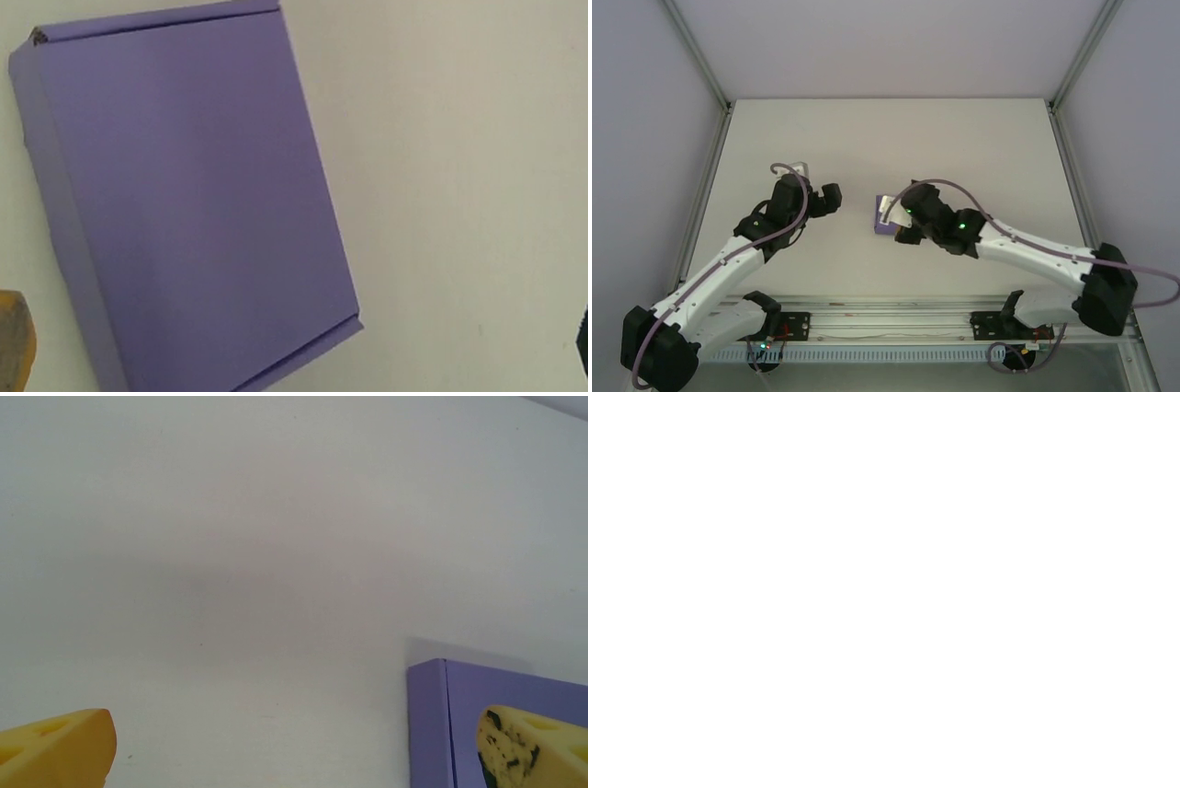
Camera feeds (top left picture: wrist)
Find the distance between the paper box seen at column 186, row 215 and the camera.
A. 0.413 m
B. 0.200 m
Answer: B
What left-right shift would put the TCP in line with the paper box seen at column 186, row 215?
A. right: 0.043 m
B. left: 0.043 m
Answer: B
